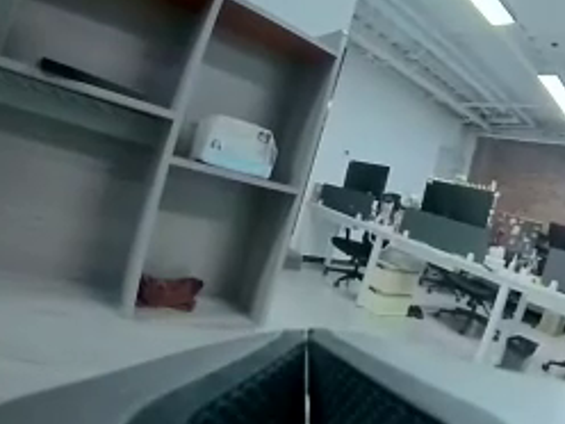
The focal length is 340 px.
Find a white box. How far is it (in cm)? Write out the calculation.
Position in the image: (235, 144)
Edge pixels: (194, 133), (275, 156)
Apparent size = √((275 - 194)² + (156 - 133)²) = 84 px
Real size ≈ 14.6 cm
Depth = focal length × real size / apparent size = 340 × 14.6 / 84 = 59.1 cm
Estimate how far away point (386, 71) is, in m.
4.031
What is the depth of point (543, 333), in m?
3.036
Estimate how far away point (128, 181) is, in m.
0.562
